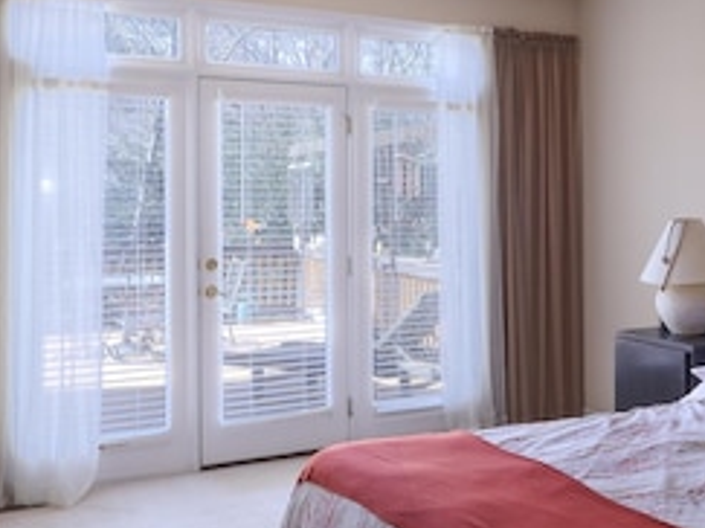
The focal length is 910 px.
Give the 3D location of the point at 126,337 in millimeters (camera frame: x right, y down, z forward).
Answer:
(-1075, 348, 4732)

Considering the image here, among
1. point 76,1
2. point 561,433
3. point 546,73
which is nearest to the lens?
point 561,433

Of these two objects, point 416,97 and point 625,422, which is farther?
point 416,97

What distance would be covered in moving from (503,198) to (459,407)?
124 cm

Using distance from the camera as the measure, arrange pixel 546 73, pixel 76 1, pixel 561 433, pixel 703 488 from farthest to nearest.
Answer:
pixel 546 73
pixel 76 1
pixel 561 433
pixel 703 488

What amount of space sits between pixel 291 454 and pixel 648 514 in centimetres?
290

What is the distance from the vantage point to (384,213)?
5.18 metres

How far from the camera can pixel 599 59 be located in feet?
17.3

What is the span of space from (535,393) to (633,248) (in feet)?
3.50

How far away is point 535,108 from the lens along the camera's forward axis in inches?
209

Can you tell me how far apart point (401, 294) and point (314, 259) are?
55cm

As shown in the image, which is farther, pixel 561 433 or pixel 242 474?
pixel 242 474

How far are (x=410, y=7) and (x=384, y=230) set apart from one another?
128 cm

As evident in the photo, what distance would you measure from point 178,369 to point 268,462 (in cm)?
71

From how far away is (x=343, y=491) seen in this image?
9.57 feet

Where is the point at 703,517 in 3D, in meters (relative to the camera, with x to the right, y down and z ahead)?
(0.97, 0.70, 2.43)

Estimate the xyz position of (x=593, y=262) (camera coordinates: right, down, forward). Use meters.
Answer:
(1.50, -0.01, 5.45)

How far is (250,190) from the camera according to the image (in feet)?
16.2

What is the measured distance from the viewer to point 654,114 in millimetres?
4842

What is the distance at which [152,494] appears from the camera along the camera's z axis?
4.63 metres

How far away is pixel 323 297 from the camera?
5104mm

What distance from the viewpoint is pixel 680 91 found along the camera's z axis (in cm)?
463

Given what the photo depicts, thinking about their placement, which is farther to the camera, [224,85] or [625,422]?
[224,85]
